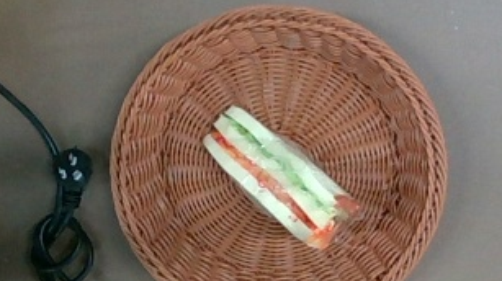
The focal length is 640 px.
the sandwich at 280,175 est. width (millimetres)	55
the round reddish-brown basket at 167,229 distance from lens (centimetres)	59.8
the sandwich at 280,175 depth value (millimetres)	514
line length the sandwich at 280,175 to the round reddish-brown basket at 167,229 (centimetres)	14.6
